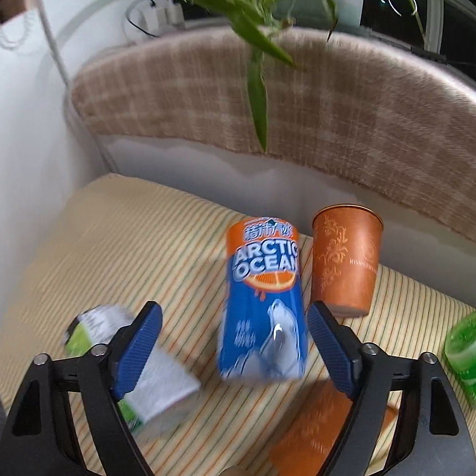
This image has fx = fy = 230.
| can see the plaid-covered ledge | Y |
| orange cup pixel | (346, 262) |
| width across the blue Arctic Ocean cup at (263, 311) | 5.4 centimeters |
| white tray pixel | Not in view |
